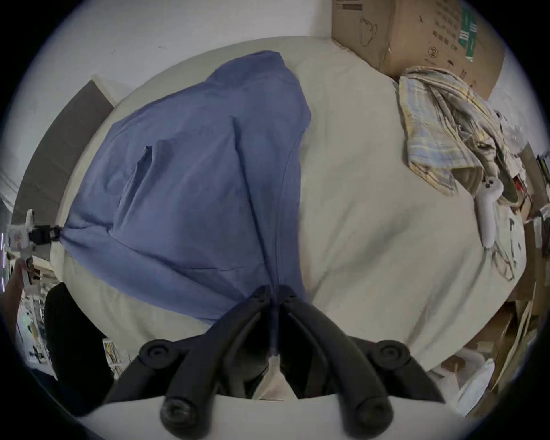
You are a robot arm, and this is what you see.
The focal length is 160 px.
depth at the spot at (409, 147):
149 mm.
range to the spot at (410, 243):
122 mm.
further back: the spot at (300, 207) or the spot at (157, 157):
The spot at (157, 157).
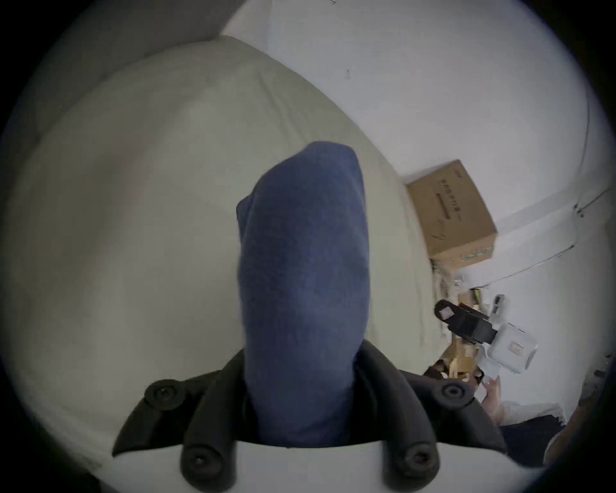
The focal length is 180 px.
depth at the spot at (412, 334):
474 mm.
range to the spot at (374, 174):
658 mm.
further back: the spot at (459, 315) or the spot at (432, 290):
The spot at (432, 290).
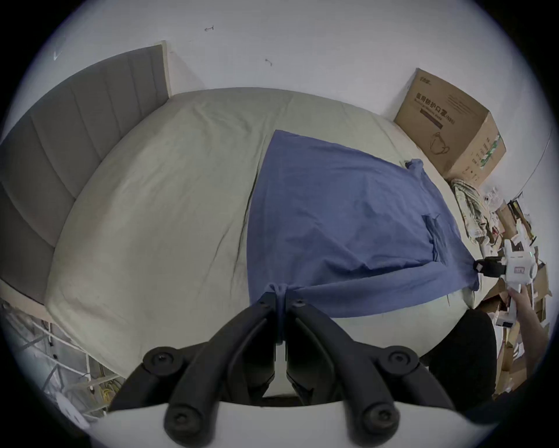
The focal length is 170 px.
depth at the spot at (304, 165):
353 mm.
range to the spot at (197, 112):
476 mm.
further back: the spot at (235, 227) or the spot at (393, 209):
The spot at (393, 209).
